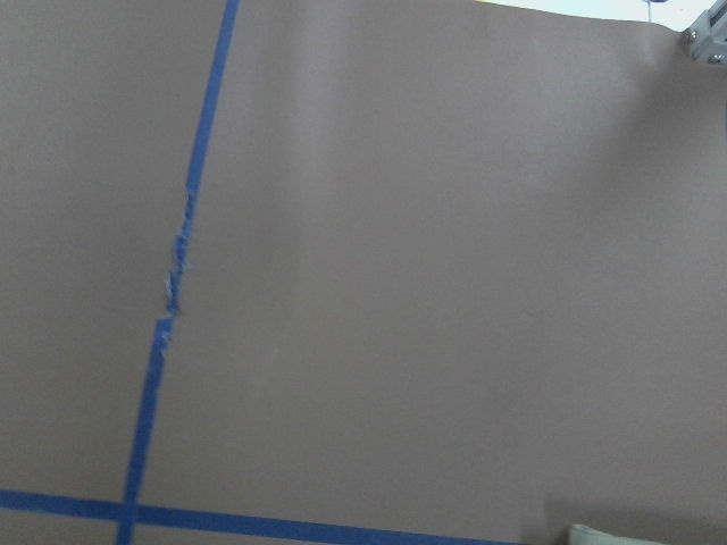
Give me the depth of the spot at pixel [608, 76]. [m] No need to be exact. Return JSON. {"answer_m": 0.42}
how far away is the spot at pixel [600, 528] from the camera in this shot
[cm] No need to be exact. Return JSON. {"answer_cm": 31}
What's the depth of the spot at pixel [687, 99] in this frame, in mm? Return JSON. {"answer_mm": 416}
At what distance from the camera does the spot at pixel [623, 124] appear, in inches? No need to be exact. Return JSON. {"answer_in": 16}
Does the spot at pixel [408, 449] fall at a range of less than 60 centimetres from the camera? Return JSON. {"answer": true}
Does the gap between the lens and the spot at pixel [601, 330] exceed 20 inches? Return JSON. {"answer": false}
